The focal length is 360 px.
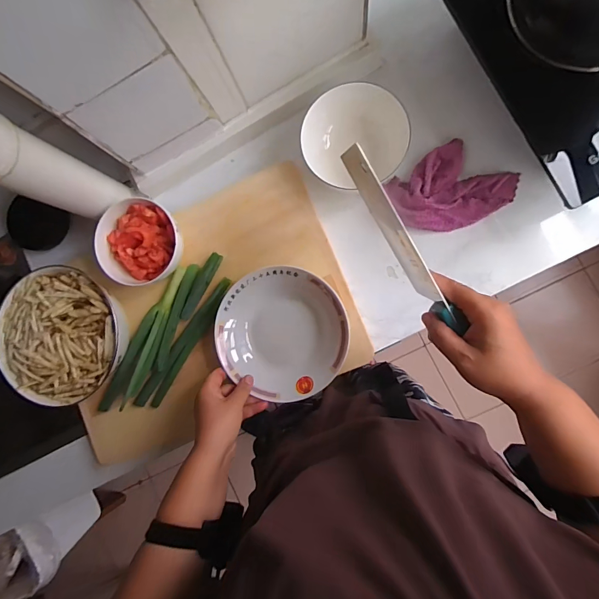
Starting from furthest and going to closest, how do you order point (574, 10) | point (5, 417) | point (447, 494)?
point (5, 417)
point (574, 10)
point (447, 494)

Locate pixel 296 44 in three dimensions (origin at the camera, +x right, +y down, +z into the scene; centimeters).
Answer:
(-0.4, -35.2, 49.8)

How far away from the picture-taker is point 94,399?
59.5 cm

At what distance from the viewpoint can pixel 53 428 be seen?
0.879m

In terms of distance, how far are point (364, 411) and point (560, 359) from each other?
4.825ft

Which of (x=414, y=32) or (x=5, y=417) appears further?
(x=5, y=417)

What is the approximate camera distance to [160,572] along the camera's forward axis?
1.213ft

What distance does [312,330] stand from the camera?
53.7 centimetres

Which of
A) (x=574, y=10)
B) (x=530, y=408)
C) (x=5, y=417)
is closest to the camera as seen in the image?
(x=530, y=408)

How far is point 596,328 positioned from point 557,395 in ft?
4.798

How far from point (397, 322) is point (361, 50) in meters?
0.428

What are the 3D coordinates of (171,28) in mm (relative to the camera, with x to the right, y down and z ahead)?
(-136, -288, 385)

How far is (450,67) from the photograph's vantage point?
0.611m

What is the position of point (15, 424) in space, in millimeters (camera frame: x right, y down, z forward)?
(-652, 287, 830)

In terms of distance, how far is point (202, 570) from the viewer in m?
0.390

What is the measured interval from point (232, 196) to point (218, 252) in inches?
3.71

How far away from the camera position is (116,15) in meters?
0.343

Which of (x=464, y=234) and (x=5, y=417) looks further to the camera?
(x=5, y=417)

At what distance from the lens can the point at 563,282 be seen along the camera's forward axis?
1.438 meters

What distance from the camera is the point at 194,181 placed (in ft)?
2.056

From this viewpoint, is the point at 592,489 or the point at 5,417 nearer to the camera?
the point at 592,489

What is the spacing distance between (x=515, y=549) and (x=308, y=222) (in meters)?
0.454

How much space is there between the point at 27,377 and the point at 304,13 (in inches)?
24.81
